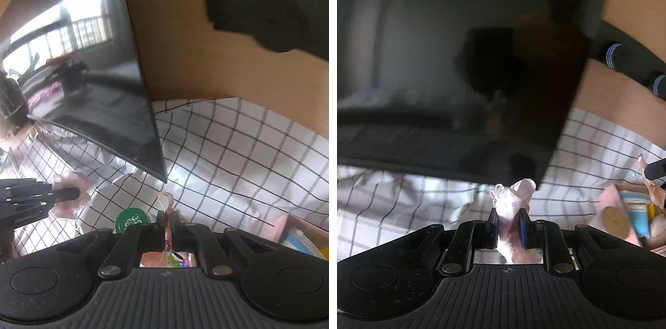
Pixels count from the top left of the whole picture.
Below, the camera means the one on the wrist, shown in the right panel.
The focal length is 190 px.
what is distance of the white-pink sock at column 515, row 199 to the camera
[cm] 13.7 cm, roughly.
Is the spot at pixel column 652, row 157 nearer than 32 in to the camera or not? yep
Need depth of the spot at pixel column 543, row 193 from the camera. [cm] Maybe 41.8 cm.
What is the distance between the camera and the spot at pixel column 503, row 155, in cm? I'd say 29.0 cm.
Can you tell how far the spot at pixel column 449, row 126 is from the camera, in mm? Depth: 247 mm.
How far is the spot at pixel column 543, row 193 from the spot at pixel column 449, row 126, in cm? It's about 26.5 cm.
